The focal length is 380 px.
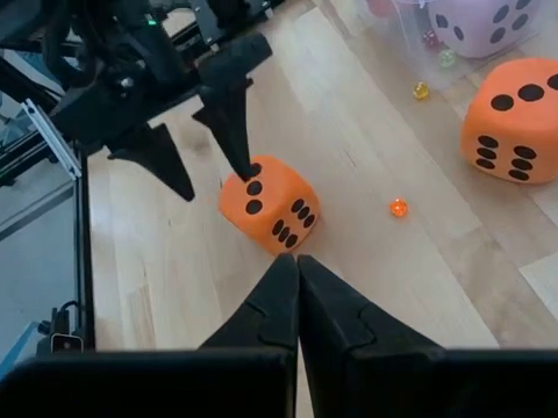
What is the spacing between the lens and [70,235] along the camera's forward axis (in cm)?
57.9

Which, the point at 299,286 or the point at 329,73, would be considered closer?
the point at 299,286

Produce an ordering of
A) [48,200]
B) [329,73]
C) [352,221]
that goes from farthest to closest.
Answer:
[48,200], [329,73], [352,221]

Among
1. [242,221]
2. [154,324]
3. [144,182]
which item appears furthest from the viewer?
[144,182]

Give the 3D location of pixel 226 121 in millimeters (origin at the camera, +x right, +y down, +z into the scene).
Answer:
(-41, -67, 287)

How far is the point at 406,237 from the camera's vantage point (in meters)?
0.381

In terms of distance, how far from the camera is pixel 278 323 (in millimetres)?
66

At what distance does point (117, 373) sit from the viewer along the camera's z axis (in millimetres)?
33

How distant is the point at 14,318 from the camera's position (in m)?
1.759

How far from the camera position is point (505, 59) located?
42.1cm

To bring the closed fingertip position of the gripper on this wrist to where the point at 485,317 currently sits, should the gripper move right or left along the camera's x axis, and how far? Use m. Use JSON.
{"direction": "right", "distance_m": 0.169}

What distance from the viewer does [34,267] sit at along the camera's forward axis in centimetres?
186.4

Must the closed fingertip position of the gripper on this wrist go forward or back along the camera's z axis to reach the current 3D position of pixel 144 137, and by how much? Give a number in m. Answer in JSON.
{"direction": "forward", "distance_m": 0.189}

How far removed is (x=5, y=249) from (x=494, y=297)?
242.8 centimetres

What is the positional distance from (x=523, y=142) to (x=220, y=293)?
330mm

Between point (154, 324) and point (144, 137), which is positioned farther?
point (154, 324)

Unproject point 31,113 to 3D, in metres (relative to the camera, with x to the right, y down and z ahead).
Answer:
(-0.419, -0.163, 0.617)

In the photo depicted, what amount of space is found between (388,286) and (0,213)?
102.15 inches

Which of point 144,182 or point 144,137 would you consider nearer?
point 144,137

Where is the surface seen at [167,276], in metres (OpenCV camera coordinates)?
(-0.142, 0.087, 0.475)

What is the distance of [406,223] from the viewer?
38.7 cm

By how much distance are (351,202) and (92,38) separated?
0.294 metres

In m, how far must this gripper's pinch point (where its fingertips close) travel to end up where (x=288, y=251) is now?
0.303

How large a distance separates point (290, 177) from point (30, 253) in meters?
2.060

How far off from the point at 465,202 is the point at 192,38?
0.516m

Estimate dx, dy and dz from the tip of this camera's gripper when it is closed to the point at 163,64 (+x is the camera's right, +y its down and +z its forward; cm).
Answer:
(-8.3, -11.4, 13.6)

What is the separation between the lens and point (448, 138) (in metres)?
0.409
